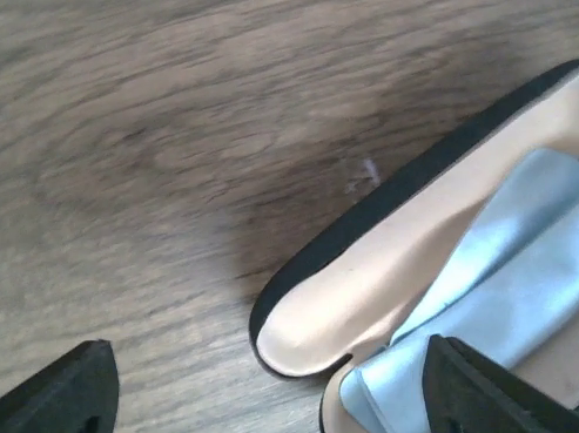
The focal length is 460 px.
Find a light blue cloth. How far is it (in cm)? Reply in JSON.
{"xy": [527, 262], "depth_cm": 16.3}
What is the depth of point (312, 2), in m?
0.181
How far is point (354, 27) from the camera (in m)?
0.184
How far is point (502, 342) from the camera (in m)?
0.161
